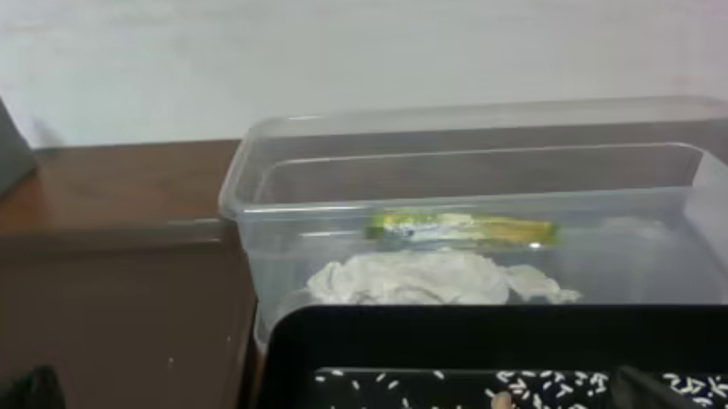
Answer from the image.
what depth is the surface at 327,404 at Approximately 29.6 cm.
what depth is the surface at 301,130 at Approximately 38.9 cm.
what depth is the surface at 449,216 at Approximately 30.5 cm.
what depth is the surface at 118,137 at Approximately 63.7 cm.
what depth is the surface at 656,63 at Approximately 58.6 cm.
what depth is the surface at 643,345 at Approximately 30.5 cm.
